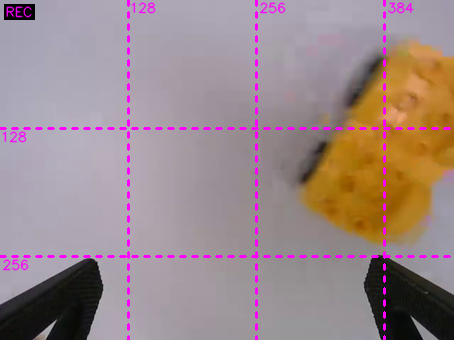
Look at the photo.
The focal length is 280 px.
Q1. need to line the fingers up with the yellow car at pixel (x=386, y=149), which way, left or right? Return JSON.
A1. {"estimate": "right"}

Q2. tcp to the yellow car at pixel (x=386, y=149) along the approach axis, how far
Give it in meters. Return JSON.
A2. {"estimate_m": 0.06}

